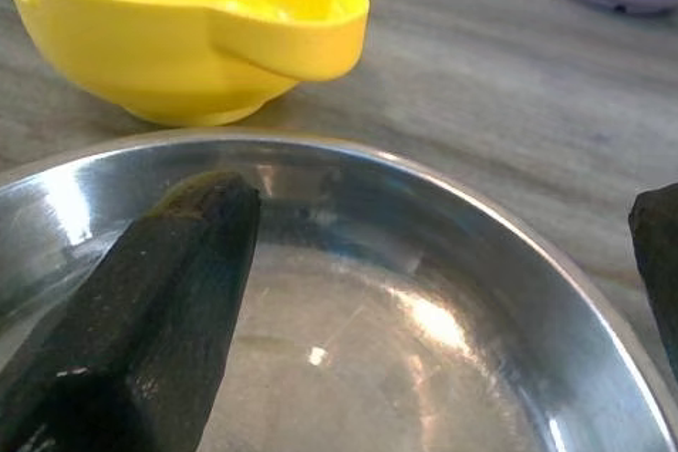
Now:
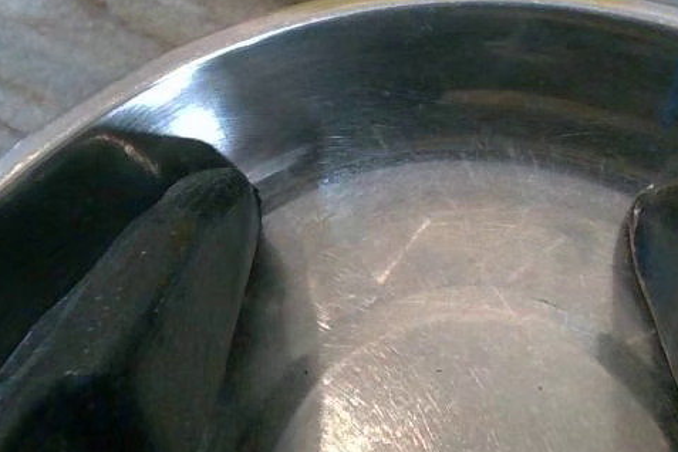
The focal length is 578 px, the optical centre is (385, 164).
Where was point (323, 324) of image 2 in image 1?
hidden
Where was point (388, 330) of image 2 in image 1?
hidden
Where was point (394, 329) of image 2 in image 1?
hidden
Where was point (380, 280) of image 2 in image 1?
hidden
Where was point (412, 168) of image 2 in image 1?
hidden
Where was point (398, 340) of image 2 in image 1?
hidden
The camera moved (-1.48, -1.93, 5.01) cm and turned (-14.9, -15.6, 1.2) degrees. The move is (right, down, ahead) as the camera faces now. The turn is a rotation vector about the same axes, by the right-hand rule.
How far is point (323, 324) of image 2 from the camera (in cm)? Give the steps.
Same point in image 1: hidden, so can't triangulate
Estimated depth ≈ 9.5 cm
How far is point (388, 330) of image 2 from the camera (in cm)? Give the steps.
Same point in image 1: hidden, so can't triangulate
Estimated depth ≈ 9.4 cm
